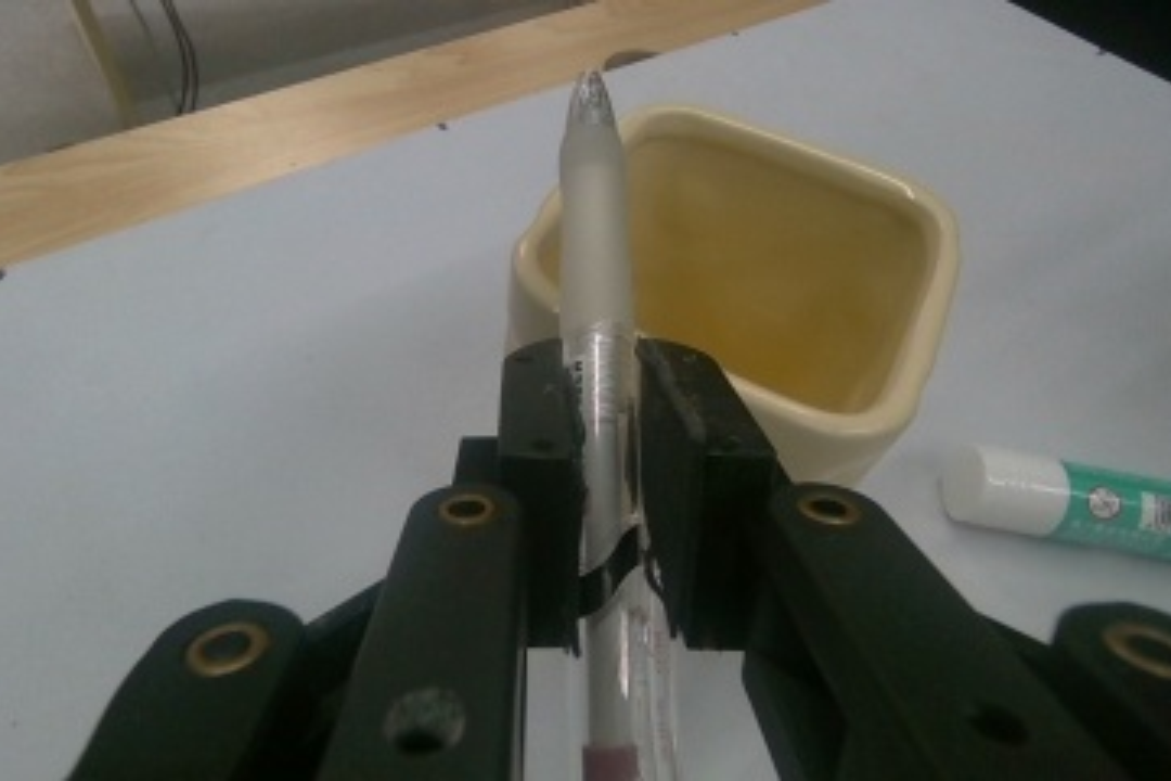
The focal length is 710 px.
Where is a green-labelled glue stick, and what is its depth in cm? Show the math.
Pixel: (1016, 493)
Edges: (1076, 543), (1090, 466)
Span in pixels = √((1090 - 1076)² + (543 - 466)²) = 78 px
Real span ≈ 2.4 cm
Depth = focal length · real span / span in pixels = 710 · 2.4 / 78 = 21.8 cm
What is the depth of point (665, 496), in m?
0.09
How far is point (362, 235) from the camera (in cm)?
29.9
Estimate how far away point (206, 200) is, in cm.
33.8
